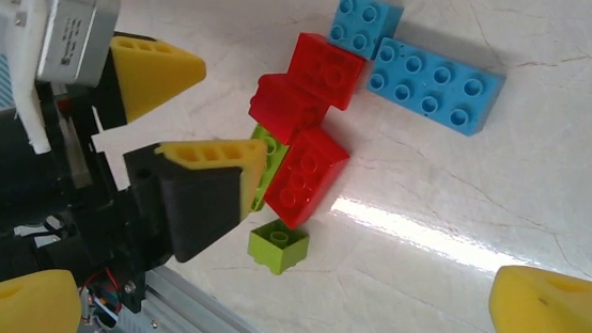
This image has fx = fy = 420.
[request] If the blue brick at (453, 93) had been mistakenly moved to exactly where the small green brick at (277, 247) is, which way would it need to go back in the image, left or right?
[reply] right
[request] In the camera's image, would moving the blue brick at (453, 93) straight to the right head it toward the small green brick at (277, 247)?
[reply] no
